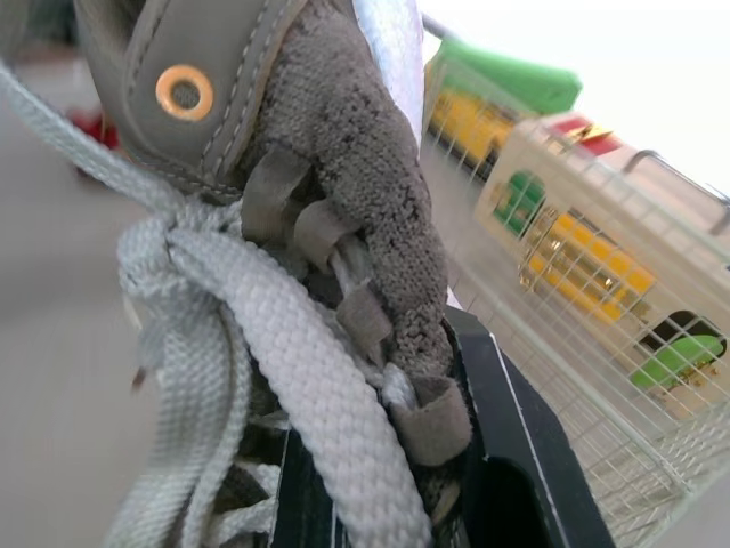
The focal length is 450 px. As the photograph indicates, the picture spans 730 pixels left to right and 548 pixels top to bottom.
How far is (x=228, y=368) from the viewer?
0.077 m

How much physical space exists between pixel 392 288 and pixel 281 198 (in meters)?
0.022

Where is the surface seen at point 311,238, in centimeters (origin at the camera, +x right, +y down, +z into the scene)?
(-0.8, -0.6, 6.9)

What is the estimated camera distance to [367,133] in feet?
0.220

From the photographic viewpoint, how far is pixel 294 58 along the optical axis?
0.220 feet

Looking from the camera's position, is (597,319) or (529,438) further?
(597,319)

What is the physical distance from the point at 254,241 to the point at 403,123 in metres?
0.030

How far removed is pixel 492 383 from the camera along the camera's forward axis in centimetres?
6.7

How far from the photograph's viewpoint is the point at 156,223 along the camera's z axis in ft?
0.244

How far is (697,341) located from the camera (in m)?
0.351

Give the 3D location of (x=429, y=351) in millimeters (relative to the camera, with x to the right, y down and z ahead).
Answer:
(10, 11, 68)

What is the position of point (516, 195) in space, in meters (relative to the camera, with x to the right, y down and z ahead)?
(0.154, -0.082, 0.455)

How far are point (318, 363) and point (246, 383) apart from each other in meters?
0.022

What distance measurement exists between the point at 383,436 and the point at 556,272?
0.425m

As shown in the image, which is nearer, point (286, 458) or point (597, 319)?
point (286, 458)

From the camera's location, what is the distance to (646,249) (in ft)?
1.198

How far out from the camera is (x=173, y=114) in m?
0.071

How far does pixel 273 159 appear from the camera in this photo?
7.0cm

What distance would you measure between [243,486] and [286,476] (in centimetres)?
2.2
